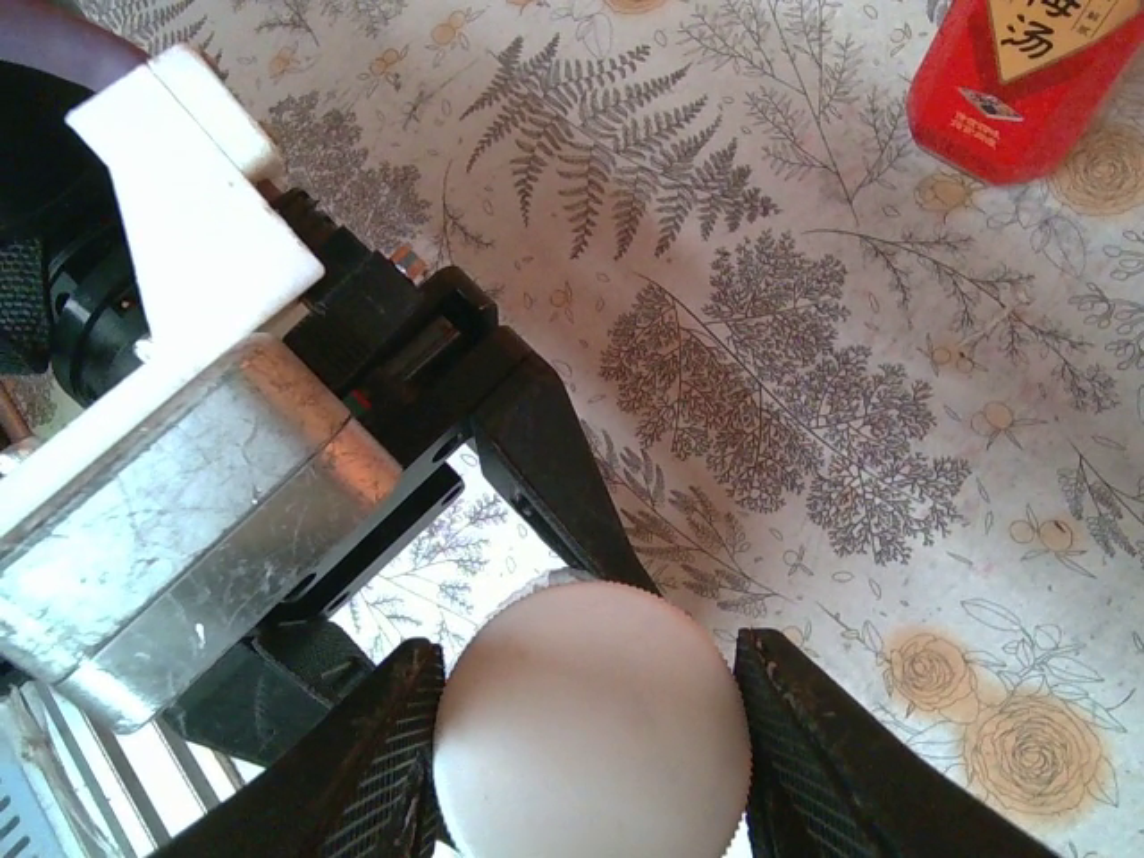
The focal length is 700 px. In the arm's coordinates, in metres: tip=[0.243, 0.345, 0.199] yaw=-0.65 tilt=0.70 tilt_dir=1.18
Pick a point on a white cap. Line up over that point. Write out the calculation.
White cap: pixel (587, 723)
Going straight down, the gripper lands at: (589, 668)
Gap right in the picture ~ 0.002 m
Gap up in the picture ~ -0.005 m
Picture right, in the arm's axes = (cos(yaw), sin(yaw)) = (cos(-0.65), sin(-0.65)) = (0.796, -0.605)
Picture up, in the arm's axes = (-sin(yaw), cos(yaw)) = (0.605, 0.796)
Move = gap right * picture right + gap up * picture up = 0.002 * (0.796, -0.605) + (-0.005) * (0.605, 0.796) = (-0.001, -0.005) m
Target = tip + move = (0.243, 0.345) + (-0.001, -0.005) = (0.242, 0.340) m
Length of the move = sqrt((-0.001)**2 + (-0.005)**2) = 0.005 m
Lined up before the move (within 0.02 m)? 0.005 < 0.02, so yes
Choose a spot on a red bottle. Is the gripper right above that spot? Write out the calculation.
Red bottle: pixel (1026, 81)
Going straight down, the gripper lands at: (589, 668)
Gap right in the picture ~ 0.119 m
Gap up in the picture ~ 0.163 m
Picture right, in the arm's axes = (cos(yaw), sin(yaw)) = (cos(-0.65), sin(-0.65)) = (0.796, -0.605)
Picture up, in the arm's axes = (-sin(yaw), cos(yaw)) = (0.605, 0.796)
Move = gap right * picture right + gap up * picture up = 0.119 * (0.796, -0.605) + 0.163 * (0.605, 0.796) = (0.193, 0.058) m
Target = tip + move = (0.243, 0.345) + (0.193, 0.058) = (0.436, 0.403) m
Length of the move = sqrt(0.193**2 + 0.058**2) = 0.202 m
Lined up (within 0.02 m)? 0.202 >= 0.02, so no
